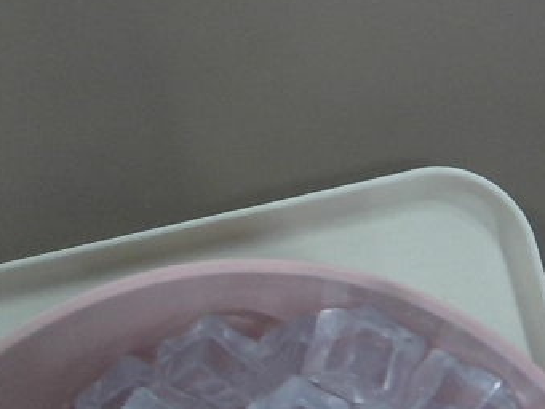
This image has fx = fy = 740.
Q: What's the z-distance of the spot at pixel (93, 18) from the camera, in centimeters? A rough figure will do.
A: Its depth is about 30 centimeters.
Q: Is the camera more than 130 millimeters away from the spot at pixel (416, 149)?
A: Yes.
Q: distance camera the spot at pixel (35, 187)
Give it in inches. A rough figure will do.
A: Around 11 inches.
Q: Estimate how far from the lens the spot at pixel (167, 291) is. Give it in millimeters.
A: 191 millimeters or so.
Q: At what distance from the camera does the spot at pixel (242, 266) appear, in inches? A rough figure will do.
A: Somewhere near 7 inches.
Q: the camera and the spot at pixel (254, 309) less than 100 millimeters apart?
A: No.
